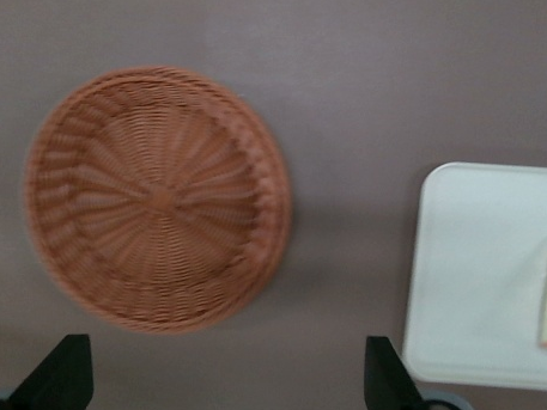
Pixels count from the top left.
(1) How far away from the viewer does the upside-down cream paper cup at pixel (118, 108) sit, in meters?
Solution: no upside-down cream paper cup in view
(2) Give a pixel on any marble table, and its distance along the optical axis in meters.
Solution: not in the image
